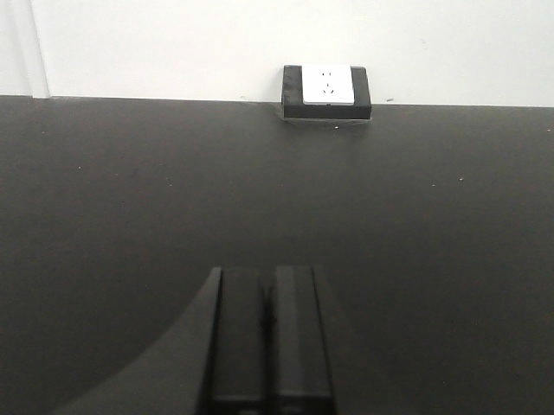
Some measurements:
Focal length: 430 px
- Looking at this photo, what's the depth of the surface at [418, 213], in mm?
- 461 millimeters
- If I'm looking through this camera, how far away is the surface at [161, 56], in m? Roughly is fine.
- 0.75 meters
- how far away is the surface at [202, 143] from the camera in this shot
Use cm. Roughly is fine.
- 61 centimeters
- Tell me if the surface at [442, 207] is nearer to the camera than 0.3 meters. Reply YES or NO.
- NO
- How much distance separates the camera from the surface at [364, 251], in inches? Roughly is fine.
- 16 inches
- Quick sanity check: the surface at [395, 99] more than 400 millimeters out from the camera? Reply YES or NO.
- YES
